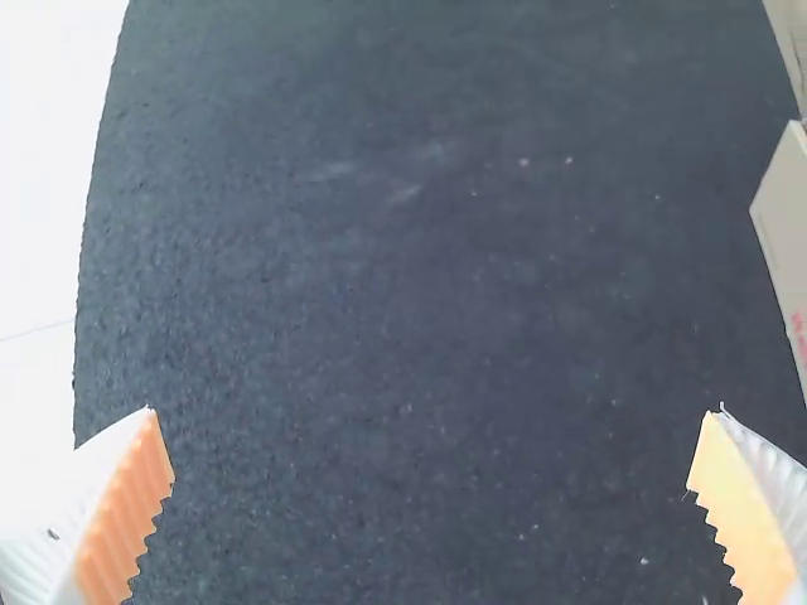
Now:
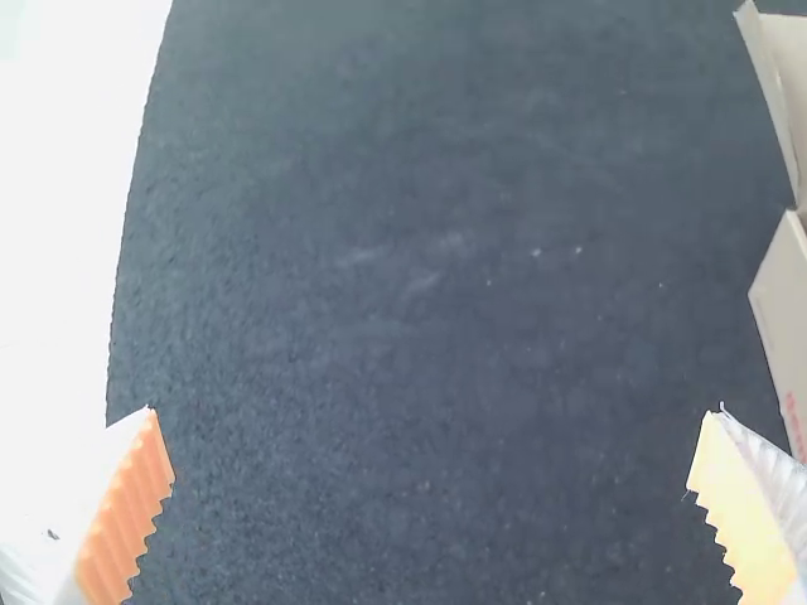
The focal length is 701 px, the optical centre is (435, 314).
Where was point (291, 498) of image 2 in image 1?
[265, 427]
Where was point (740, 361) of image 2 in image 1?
[742, 278]
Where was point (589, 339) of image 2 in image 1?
[580, 252]
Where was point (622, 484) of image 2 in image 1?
[619, 407]
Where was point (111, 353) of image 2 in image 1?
[80, 284]
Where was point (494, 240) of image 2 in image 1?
[478, 150]
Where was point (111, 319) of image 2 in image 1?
[80, 249]
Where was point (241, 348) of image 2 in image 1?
[212, 270]
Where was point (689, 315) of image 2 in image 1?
[686, 229]
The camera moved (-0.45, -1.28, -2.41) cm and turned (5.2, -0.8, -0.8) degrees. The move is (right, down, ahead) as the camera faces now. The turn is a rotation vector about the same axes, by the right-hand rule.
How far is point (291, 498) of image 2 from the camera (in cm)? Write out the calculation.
In image 1: (265, 427)
Lens distortion: too large to triangulate
Depth by eye ≈ 36.3 cm
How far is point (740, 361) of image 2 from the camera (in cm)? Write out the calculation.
In image 1: (742, 278)
Lens distortion: too large to triangulate
Depth by eye ≈ 37.4 cm
